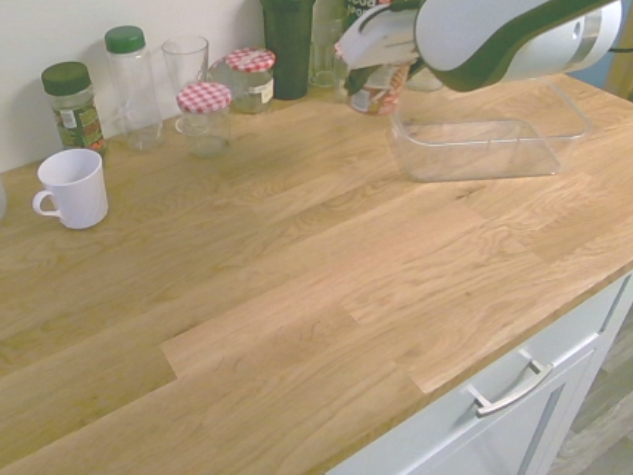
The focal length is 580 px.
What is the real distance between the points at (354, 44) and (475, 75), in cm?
18.7
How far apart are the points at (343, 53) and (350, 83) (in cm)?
10.6
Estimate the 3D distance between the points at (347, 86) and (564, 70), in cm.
29.2
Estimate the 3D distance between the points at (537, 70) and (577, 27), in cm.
4.2
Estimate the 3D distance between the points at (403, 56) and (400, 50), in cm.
2.0
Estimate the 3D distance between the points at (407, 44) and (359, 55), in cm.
6.1
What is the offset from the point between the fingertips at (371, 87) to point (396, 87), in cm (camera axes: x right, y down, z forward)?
3.4, 0.0, 0.1
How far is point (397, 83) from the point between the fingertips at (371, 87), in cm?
3.5
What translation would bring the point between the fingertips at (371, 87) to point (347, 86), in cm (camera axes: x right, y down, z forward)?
-3.5, 0.2, -2.2
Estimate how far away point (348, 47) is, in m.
0.62
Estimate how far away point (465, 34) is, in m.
0.44
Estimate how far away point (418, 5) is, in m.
0.59
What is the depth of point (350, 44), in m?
0.62
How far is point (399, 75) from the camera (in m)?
0.76
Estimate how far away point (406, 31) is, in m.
0.60
